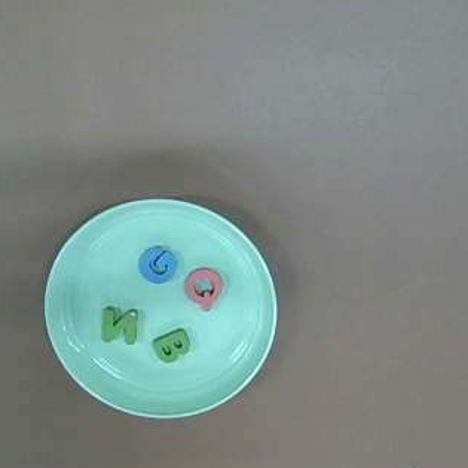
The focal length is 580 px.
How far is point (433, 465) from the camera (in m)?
0.575
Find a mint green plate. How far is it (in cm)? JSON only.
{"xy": [95, 274], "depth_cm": 50.5}
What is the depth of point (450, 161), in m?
0.499
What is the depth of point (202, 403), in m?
0.522
